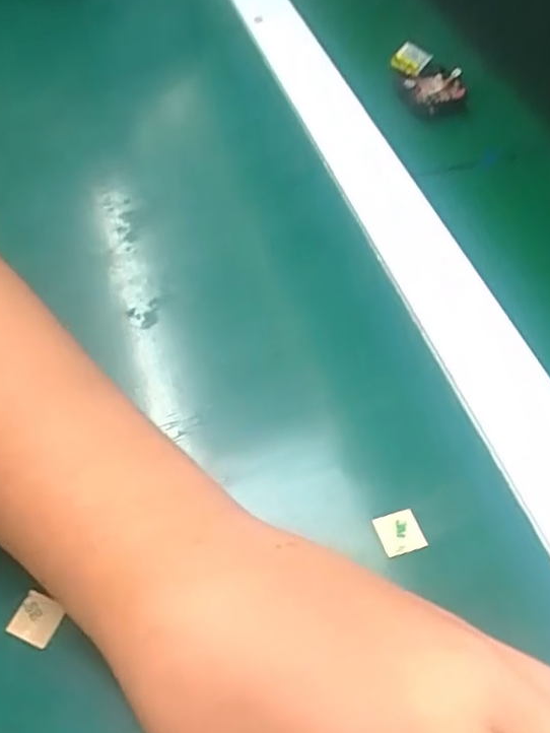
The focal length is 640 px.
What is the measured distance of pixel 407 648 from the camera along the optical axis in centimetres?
14.8

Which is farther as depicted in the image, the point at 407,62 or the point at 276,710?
the point at 407,62

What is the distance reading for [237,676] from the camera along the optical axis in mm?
145

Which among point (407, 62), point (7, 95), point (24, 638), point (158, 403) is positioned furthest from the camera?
point (7, 95)

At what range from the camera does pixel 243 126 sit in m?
0.409

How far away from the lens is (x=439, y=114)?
0.391 meters

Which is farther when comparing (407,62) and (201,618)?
(407,62)

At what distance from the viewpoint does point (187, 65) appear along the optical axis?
1.524 ft

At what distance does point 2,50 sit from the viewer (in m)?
0.508

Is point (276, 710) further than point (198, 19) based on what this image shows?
No

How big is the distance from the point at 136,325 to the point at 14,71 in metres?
0.392

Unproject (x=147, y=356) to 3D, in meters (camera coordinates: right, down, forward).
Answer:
(-0.056, -0.004, 0.281)

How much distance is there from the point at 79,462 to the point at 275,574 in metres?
0.064

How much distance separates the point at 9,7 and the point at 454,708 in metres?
0.531

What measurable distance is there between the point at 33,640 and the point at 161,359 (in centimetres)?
12.1

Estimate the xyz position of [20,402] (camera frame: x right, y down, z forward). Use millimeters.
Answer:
(-77, 11, 191)

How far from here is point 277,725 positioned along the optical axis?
138 mm

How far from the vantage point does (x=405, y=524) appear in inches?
9.27

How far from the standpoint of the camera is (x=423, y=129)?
0.391 meters

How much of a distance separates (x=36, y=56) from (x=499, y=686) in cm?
58.9

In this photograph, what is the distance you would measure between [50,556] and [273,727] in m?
0.076

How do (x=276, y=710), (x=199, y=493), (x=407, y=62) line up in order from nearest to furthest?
1. (x=276, y=710)
2. (x=199, y=493)
3. (x=407, y=62)

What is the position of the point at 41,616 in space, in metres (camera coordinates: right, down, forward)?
(-0.080, 0.085, 0.213)
